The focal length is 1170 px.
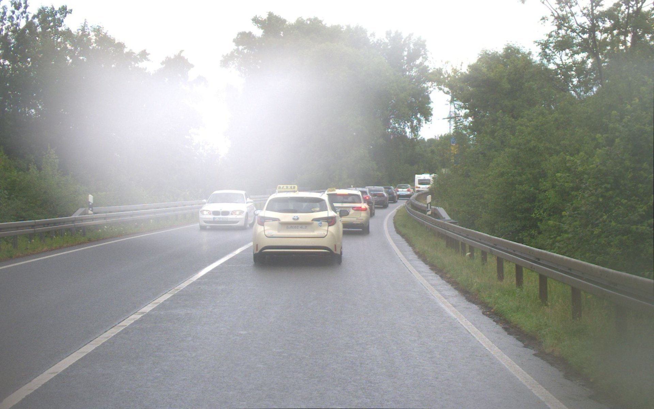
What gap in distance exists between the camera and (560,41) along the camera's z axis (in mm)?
37653

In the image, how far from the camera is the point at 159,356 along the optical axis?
1045cm

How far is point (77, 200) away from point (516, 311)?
27386mm

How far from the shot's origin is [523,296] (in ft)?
51.7

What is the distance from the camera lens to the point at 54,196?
36.3 meters

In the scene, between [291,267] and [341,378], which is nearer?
[341,378]

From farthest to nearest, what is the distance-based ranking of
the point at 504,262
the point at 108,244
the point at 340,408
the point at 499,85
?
the point at 499,85 → the point at 108,244 → the point at 504,262 → the point at 340,408

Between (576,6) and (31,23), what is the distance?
24.7 m

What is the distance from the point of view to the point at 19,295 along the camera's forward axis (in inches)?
639

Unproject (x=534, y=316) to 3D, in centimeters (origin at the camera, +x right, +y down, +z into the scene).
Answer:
(234, 129, 1298)

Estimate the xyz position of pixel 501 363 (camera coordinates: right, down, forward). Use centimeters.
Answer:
(156, 143, 1031)

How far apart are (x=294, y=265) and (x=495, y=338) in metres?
10.9

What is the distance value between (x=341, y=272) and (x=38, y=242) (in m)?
11.3

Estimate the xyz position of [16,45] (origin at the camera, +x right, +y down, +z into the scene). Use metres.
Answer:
(-13.22, -6.58, 49.99)

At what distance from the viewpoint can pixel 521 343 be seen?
1166 cm

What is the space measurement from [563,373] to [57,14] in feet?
170

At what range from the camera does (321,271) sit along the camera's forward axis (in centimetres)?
2146

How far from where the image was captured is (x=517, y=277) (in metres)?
19.0

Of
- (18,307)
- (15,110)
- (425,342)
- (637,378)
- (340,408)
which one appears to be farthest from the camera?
(15,110)

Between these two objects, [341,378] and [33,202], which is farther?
[33,202]

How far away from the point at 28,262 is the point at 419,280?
8047 millimetres

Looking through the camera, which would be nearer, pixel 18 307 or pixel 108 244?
pixel 18 307

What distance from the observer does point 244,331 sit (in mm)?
12376
